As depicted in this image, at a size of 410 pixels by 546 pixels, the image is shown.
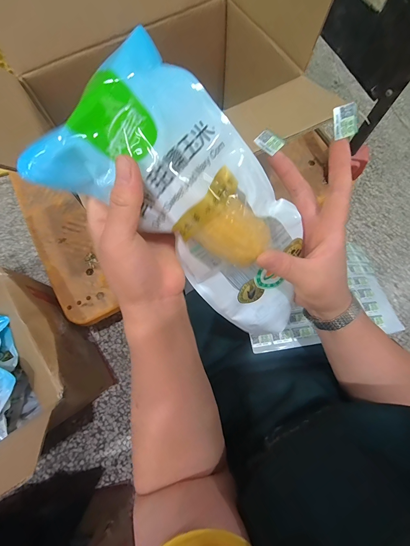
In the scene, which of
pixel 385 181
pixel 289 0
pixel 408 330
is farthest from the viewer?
pixel 385 181

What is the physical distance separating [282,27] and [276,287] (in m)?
0.39

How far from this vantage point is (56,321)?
0.60 m

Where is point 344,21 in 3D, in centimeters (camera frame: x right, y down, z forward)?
(28.8, -52.2, 57.4)

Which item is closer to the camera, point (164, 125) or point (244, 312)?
point (164, 125)

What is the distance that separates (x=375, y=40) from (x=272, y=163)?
51.3cm

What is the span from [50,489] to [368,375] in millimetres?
771

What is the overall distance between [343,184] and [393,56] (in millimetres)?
476

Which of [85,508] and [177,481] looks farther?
[85,508]

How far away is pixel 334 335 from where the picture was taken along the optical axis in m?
0.29

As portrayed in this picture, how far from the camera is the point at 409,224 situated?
0.96 meters

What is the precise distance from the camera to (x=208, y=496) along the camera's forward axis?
220 mm

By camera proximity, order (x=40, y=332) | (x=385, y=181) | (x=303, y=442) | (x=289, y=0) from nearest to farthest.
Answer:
1. (x=303, y=442)
2. (x=289, y=0)
3. (x=40, y=332)
4. (x=385, y=181)

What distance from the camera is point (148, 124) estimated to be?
18.0 centimetres

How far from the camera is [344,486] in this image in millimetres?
182

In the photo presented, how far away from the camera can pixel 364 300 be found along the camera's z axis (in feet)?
1.31

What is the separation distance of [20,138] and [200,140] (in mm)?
281

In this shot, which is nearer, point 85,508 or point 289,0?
point 289,0

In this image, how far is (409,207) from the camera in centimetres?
98.3

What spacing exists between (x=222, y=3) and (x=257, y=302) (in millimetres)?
516

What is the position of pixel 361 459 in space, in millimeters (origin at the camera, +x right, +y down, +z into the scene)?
(110, 131, 195)

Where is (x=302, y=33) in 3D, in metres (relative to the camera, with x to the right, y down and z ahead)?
(0.130, -0.320, 0.370)

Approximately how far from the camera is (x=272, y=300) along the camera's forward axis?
272 mm
